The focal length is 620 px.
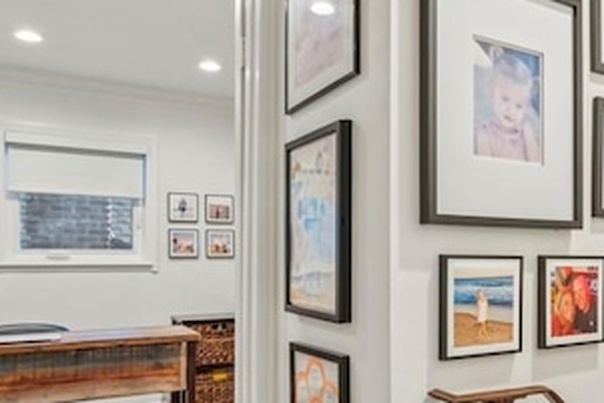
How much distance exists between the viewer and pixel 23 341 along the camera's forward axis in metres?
3.55

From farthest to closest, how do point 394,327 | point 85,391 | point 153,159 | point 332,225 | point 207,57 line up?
point 153,159
point 207,57
point 85,391
point 332,225
point 394,327

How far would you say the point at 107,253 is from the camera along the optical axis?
532 centimetres

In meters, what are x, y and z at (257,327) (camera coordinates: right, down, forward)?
(-0.14, 0.42, 2.08)

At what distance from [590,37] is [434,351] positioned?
3.30ft

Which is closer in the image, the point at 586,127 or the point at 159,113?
the point at 586,127

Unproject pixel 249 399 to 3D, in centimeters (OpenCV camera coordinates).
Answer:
(-17, 68, 211)

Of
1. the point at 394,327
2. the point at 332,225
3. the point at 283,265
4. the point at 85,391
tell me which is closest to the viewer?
the point at 394,327

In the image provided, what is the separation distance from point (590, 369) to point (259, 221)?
1134 millimetres

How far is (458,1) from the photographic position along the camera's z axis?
4.92ft

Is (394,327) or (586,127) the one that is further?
(586,127)

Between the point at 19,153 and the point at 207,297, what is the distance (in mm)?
1771

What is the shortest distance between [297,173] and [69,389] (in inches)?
91.1

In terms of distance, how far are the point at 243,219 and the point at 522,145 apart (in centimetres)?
100

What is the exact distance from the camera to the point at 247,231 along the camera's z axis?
215cm

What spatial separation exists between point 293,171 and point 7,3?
2528mm

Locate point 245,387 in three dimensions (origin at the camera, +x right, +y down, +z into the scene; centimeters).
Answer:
(-18, 64, 213)

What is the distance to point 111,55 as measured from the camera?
460 cm

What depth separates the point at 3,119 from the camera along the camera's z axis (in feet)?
16.6

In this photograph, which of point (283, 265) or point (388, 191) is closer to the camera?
point (388, 191)

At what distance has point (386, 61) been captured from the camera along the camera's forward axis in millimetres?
1458

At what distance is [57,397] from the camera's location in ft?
11.5

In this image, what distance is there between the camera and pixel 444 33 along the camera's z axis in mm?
1479
